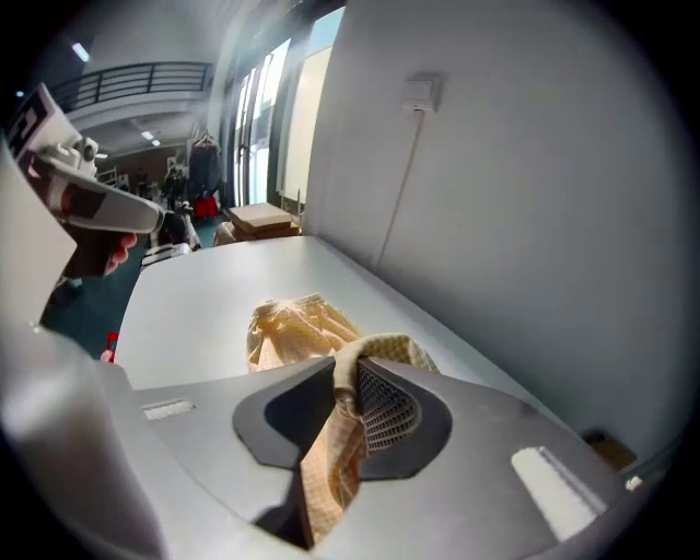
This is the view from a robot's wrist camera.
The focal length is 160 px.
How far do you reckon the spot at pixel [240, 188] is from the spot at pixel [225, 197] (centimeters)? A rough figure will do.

74 cm

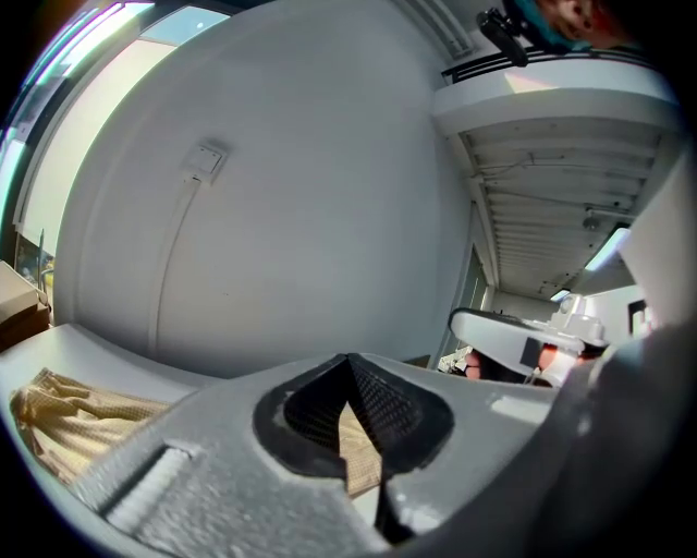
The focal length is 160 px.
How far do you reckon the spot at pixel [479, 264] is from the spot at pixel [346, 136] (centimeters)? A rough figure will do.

343 cm

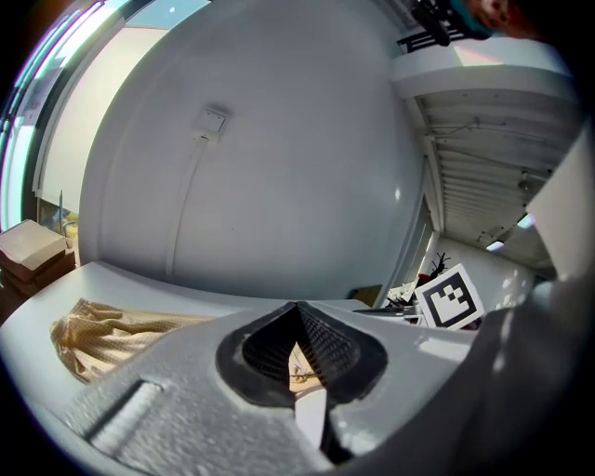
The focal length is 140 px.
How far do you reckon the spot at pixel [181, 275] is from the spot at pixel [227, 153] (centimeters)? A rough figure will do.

43 cm

